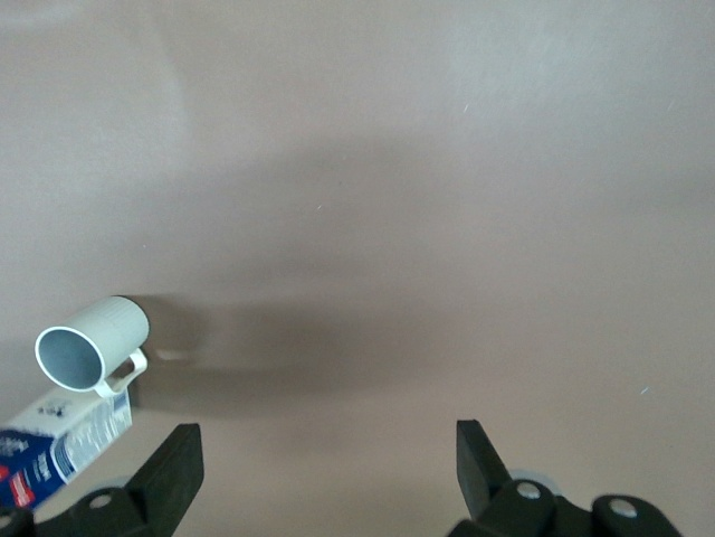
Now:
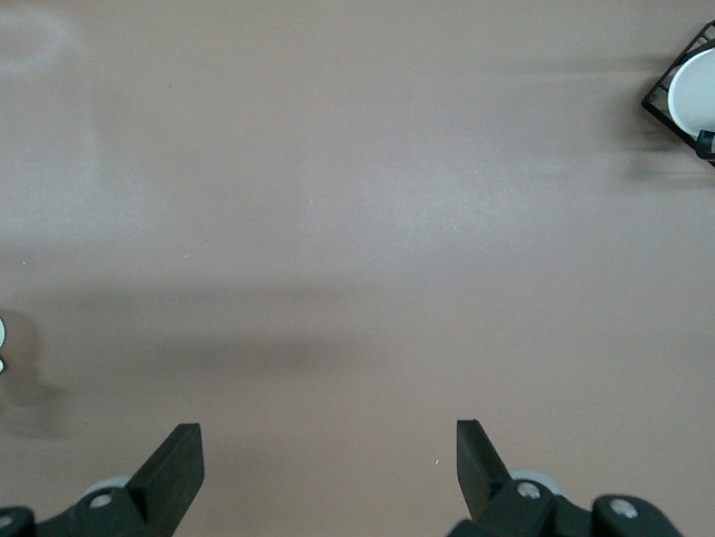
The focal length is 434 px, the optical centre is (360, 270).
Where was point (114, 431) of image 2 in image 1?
[280, 401]
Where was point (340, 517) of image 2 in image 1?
[531, 456]
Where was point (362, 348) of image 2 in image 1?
[546, 283]
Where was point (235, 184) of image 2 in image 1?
[362, 108]
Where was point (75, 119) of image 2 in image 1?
[150, 65]
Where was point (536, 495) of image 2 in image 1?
on the gripper
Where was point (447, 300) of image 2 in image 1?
[657, 209]
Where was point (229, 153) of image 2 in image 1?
[348, 68]
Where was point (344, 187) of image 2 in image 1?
[508, 83]
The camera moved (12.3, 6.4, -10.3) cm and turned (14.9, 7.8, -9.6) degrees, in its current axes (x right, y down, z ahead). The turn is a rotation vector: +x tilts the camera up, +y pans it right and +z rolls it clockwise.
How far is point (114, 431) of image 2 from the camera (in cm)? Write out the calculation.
In image 1: (280, 401)
Lens distortion: small
Corrected for the turn = (280, 401) rotated by (-14.9, -7.8, 9.6) degrees = (168, 522)
Parallax in y = 522 − 431 = 91 px
Pixels from centre = 522 − 270 = 252 px
Depth = (focal length × move down − pixels from centre × move ahead) / parallax = (434 × 6.4 − 252 × (-10.3)) / 91 = (2777.6 − (-2595.6)) / 91 = 5373.2 / 91 = 59.0 cm
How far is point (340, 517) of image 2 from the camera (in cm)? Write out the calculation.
In image 1: (531, 456)
Lens distortion: small
Corrected for the turn = (531, 456) rotated by (-14.9, -7.8, 9.6) degrees = (442, 624)
Parallax in y = 624 − 517 = 107 px
Pixels from centre = 624 − 270 = 354 px
Depth = (focal length × move down − pixels from centre × move ahead) / parallax = (434 × 6.4 − 354 × (-10.3)) / 107 = (2777.6 − (-3646.2)) / 107 = 6423.8 / 107 = 60.0 cm
